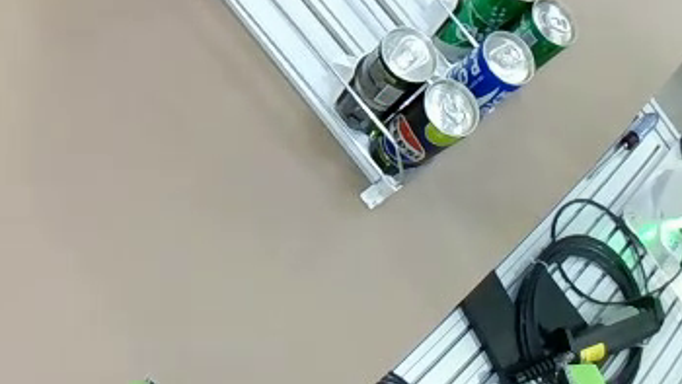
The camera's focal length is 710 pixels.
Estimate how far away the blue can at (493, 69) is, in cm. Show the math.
Actual span ≈ 6.2 cm
Endpoints: (470, 90), (524, 44)
Span in pixels = sqrt((524 - 470)^2 + (90 - 44)^2) = 71 px
Distance = focal length * actual span / span in pixels = 710 * 6.2 / 71 = 62.0 cm
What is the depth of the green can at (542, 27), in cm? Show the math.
Actual span ≈ 4.4 cm
Endpoints: (530, 11), (560, 50)
Span in pixels = sqrt((560 - 530)^2 + (50 - 11)^2) = 49 px
Distance = focal length * actual span / span in pixels = 710 * 4.4 / 49 = 63.8 cm
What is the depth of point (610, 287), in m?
0.914
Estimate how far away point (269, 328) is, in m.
0.592
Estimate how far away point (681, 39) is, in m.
0.911
